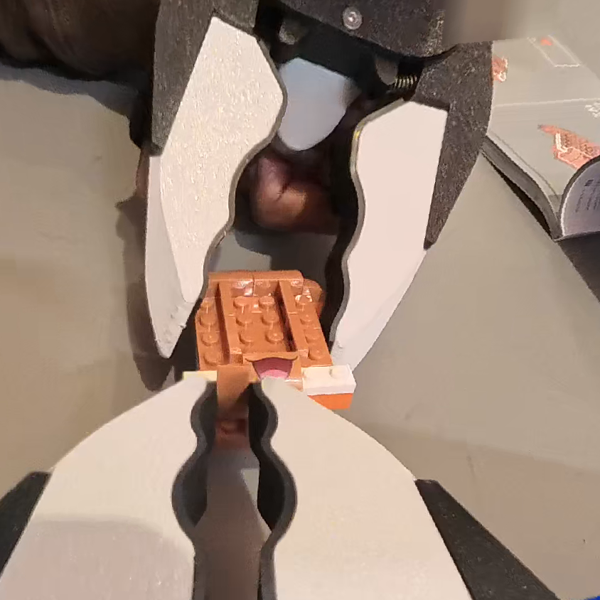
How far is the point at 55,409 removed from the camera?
7.08 inches

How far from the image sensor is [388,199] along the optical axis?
0.611 feet

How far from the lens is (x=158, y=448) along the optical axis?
9.6 cm

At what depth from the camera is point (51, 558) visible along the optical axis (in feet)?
0.23

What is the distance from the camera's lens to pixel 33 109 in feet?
0.91

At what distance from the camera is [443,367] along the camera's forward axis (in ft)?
0.78

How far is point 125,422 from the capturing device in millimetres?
103

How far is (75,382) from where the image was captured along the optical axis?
0.19 meters

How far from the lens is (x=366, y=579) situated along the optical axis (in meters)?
0.07
